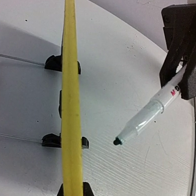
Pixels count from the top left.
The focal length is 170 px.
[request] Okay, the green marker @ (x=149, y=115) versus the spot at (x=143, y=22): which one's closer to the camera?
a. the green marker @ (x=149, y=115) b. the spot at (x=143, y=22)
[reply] a. the green marker @ (x=149, y=115)
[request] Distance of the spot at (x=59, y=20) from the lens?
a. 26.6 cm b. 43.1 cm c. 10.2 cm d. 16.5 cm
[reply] b. 43.1 cm
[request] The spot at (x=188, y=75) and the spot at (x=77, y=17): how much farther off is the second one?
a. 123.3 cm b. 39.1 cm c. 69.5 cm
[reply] b. 39.1 cm
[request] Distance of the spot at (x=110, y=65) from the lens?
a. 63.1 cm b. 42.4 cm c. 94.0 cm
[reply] b. 42.4 cm
